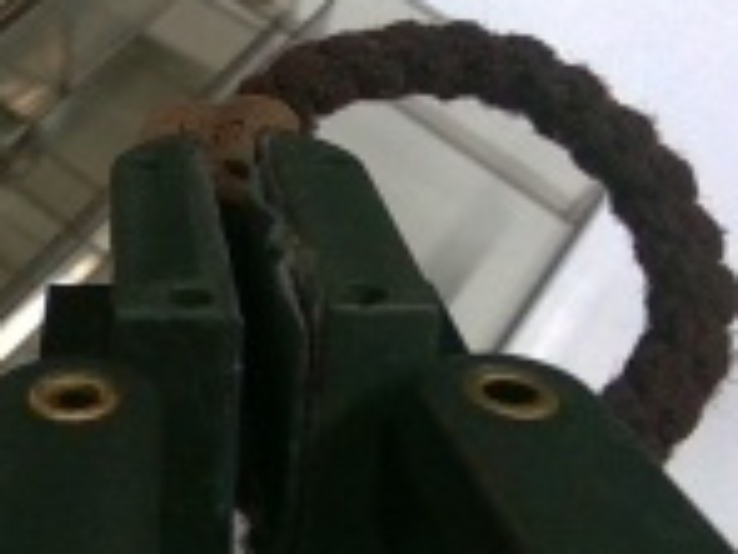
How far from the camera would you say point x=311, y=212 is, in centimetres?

About 9cm from the camera.

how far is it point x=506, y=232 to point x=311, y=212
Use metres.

The distance is about 0.18m.

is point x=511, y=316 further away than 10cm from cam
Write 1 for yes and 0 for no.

1

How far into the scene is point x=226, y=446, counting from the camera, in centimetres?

That's 8cm.

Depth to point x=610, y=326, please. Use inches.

About 10in.

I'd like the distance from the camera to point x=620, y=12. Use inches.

Its depth is about 13in.

